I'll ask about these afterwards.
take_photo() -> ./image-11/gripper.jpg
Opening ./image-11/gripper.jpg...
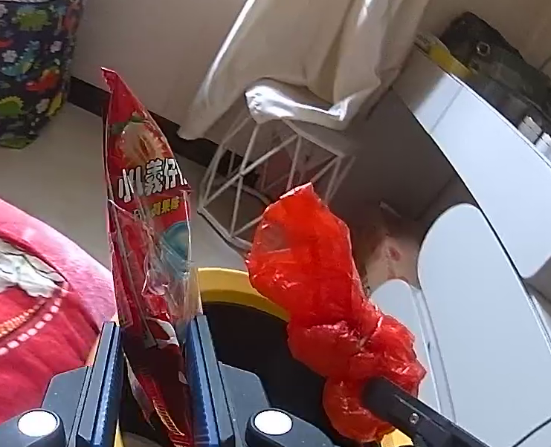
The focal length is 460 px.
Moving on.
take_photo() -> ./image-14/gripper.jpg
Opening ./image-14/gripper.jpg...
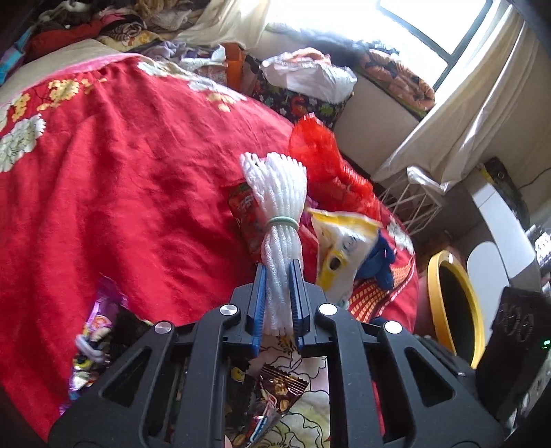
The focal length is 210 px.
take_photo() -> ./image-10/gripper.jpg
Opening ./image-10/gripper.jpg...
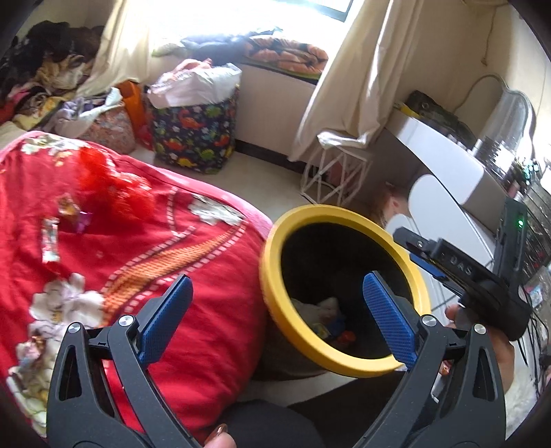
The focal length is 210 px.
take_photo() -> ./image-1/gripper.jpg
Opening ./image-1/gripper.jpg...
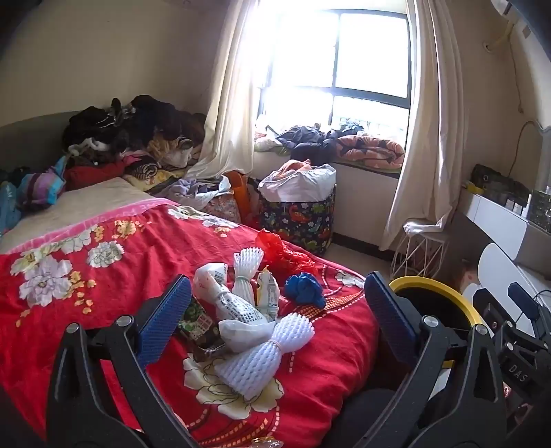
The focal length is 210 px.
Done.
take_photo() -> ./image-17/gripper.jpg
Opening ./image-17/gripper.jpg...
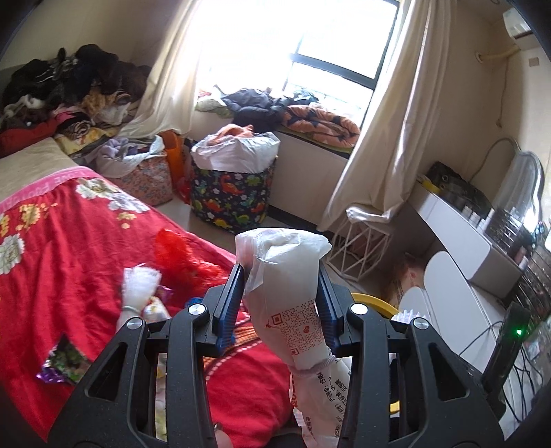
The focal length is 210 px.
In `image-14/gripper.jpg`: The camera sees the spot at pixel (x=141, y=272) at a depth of 10.5 centimetres.
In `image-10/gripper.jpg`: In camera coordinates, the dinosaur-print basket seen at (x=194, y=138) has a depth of 98.6 centimetres.
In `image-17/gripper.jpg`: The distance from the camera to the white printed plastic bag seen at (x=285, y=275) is 9.7 centimetres.
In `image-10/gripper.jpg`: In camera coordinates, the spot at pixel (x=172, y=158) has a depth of 107.5 centimetres.
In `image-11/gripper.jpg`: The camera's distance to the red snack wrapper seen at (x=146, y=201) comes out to 11.2 centimetres.
